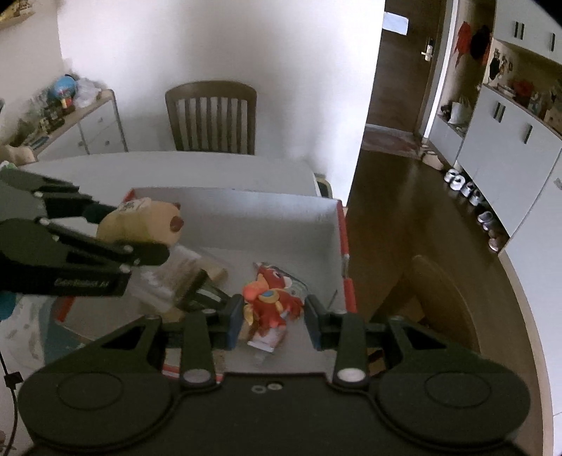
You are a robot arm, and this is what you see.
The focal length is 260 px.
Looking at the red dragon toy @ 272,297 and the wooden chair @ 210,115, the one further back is the wooden chair.
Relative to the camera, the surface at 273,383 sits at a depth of 2 inches.
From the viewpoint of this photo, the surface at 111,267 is 5 inches away.
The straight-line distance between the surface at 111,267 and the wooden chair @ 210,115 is 47 inches.
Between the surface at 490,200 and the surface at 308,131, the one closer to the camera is the surface at 308,131.
